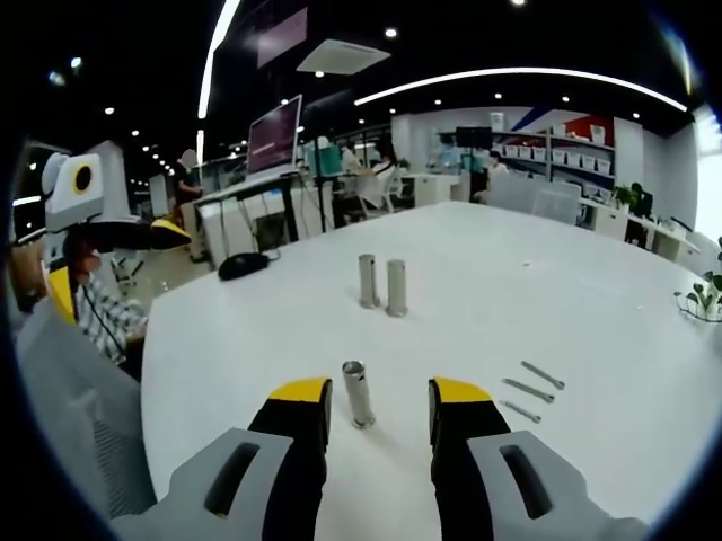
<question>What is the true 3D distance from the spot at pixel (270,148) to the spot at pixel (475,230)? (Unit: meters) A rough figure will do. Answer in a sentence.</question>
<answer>A straight line from the spot at pixel (270,148) to the spot at pixel (475,230) would be 0.68 m long.</answer>
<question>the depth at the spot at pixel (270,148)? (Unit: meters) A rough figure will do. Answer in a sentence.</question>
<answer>Seen from the camera, the spot at pixel (270,148) lies at a depth of 0.65 m.</answer>
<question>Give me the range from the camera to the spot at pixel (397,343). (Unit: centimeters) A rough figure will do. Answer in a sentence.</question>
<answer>The depth of the spot at pixel (397,343) is 24 cm.</answer>
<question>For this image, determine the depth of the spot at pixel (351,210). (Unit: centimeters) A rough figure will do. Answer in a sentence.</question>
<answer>The camera sees the spot at pixel (351,210) at a depth of 237 cm.</answer>
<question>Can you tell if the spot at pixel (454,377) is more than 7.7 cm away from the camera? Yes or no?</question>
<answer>yes</answer>
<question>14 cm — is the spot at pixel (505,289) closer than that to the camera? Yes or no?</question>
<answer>no</answer>
